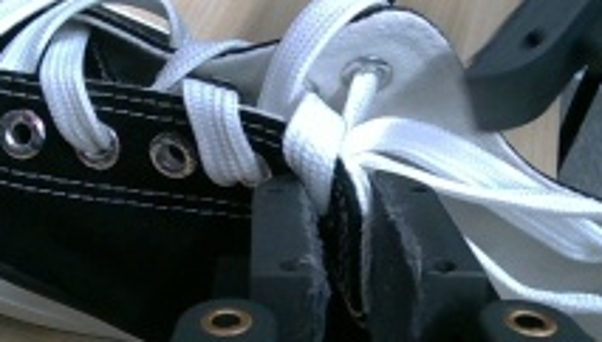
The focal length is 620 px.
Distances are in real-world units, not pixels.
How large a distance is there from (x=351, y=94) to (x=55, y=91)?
0.187 ft

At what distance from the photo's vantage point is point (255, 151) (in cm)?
9.9

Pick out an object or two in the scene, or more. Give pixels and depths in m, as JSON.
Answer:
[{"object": "white shoelace", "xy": [329, 148], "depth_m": 0.095}]

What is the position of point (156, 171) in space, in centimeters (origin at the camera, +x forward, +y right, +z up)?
(11.2, -2.7, 0.0)

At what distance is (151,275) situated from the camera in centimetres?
11.4

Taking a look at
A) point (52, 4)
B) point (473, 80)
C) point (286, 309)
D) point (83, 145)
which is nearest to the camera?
point (286, 309)

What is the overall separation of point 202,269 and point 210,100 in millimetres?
32

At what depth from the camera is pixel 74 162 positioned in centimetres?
12.0

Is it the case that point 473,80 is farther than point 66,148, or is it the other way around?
point 66,148

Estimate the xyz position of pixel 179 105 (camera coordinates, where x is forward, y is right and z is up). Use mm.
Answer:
(99, -20, 10)

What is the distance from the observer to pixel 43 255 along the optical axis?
126mm

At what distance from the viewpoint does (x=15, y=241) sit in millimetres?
125

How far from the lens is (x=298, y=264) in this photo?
0.076m

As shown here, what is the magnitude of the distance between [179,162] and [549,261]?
0.065 metres

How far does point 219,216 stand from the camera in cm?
10.6

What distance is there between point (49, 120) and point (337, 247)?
63mm

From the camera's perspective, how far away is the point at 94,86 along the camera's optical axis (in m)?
0.115

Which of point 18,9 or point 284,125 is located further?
point 18,9
